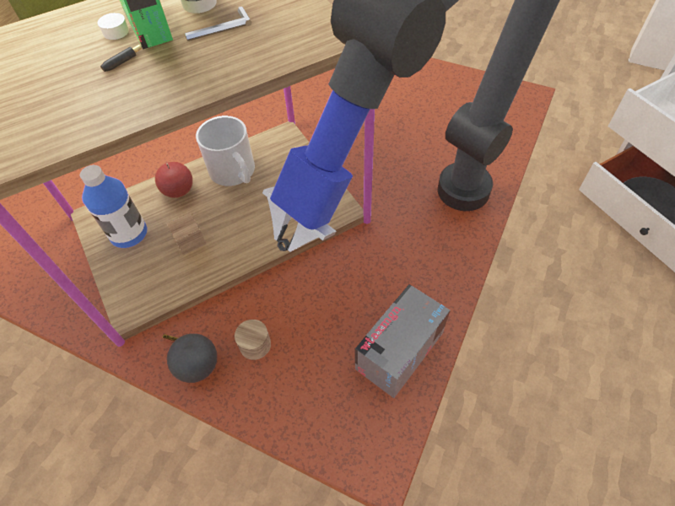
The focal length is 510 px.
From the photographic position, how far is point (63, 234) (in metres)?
0.866

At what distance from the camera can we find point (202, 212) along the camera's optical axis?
2.831 ft

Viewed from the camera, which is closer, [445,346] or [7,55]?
[7,55]

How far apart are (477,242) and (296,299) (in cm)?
30.8

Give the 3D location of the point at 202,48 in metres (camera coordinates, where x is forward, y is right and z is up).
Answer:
(0.586, -0.155, 0.236)

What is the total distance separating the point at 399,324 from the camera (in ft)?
2.202

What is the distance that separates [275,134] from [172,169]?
21.6cm

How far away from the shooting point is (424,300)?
690mm

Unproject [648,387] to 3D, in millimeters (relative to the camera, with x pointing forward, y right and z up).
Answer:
(1544, 946, -409)

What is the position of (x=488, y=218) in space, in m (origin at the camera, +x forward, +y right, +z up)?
(0.856, 0.254, 0.058)

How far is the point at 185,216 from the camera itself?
0.806m

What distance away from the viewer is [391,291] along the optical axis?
0.784 meters

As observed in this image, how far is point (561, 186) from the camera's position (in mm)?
2001

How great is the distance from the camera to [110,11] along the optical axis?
636mm

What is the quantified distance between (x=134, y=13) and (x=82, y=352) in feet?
1.555

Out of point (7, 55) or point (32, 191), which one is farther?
point (32, 191)

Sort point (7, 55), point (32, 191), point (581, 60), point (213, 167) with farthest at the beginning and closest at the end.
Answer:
point (581, 60), point (32, 191), point (213, 167), point (7, 55)

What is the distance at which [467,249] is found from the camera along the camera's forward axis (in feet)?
2.700

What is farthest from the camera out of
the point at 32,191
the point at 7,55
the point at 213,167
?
the point at 32,191

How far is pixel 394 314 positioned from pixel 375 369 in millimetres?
77

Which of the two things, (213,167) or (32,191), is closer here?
(213,167)

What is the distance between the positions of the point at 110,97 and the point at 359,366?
1.465 feet

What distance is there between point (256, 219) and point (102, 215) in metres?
0.233
